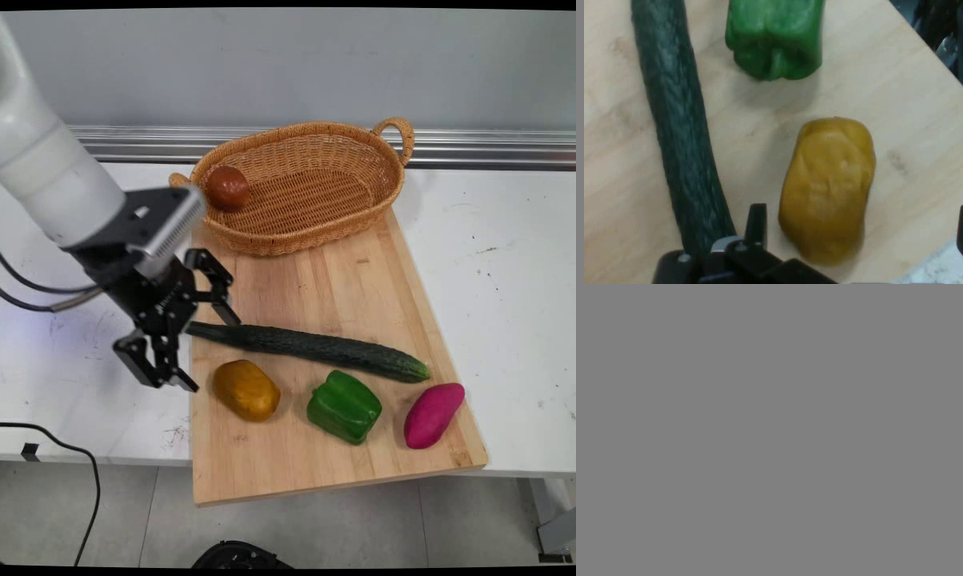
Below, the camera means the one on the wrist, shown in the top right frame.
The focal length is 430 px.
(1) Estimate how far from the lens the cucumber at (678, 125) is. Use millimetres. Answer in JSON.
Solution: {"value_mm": 291}
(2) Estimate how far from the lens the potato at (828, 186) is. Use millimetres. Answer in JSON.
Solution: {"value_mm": 261}
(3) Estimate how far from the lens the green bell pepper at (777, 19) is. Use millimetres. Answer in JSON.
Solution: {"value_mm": 278}
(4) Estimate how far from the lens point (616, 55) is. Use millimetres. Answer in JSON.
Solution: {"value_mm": 356}
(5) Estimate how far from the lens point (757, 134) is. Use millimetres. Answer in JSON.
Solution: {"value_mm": 331}
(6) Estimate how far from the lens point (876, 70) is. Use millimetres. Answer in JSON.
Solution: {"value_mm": 333}
